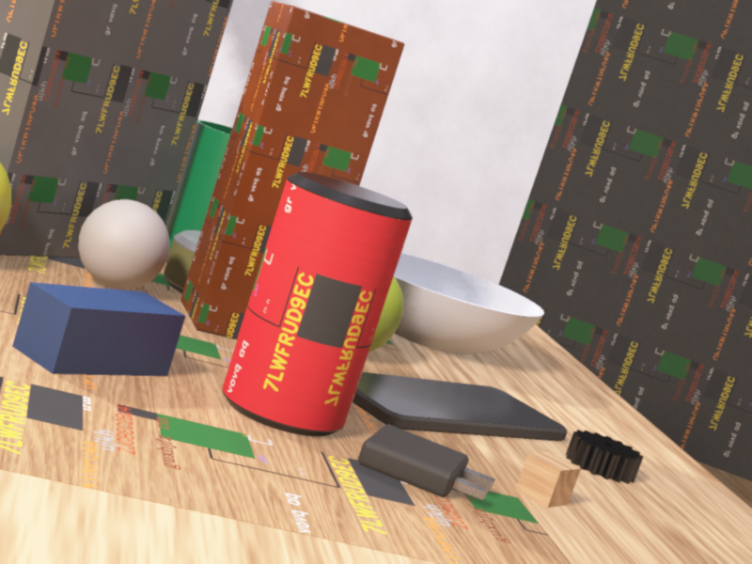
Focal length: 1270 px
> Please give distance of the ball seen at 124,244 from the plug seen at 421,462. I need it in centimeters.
26.7 centimeters
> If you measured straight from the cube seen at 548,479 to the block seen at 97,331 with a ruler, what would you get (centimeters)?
23.8 centimeters
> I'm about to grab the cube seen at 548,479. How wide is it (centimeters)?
2.8 centimeters
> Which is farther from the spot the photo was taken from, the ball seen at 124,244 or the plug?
the ball
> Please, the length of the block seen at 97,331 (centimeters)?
8.0 centimeters
